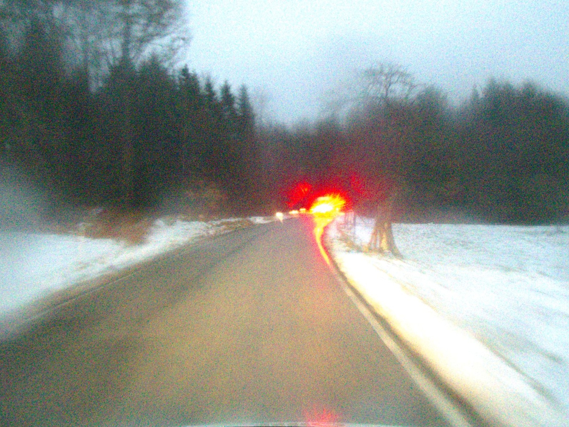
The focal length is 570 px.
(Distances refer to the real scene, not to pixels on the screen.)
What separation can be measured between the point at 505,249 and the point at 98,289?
19919 millimetres

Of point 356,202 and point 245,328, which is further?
point 356,202

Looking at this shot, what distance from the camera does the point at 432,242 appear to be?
29.7 m

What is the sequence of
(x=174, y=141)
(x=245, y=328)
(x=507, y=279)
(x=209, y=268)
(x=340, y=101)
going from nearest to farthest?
(x=245, y=328)
(x=209, y=268)
(x=507, y=279)
(x=340, y=101)
(x=174, y=141)

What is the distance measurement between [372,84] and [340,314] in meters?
15.8

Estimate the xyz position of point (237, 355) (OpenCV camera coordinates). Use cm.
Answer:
(-53, 150, 638)

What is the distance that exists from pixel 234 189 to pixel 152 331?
68.8 meters

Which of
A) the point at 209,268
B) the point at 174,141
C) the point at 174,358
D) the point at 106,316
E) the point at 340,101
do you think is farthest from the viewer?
the point at 174,141

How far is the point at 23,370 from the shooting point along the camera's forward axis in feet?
19.1

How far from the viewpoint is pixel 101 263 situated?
20157mm

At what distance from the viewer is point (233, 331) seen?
7.39 meters

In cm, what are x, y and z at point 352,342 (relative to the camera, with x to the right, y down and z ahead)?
(81, 147, 687)

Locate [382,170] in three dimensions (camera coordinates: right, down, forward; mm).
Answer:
(4088, -1722, 24149)

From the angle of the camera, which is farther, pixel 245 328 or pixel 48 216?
pixel 48 216

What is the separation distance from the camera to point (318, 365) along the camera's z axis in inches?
231

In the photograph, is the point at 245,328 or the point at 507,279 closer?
the point at 245,328

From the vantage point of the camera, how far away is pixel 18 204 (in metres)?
46.0

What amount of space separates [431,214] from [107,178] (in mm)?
35585

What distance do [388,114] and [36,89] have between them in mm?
35191

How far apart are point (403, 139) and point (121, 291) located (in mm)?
15371

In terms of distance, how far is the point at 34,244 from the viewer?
27.4 m

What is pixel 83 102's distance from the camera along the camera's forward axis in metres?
58.5

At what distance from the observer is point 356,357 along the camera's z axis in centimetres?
616
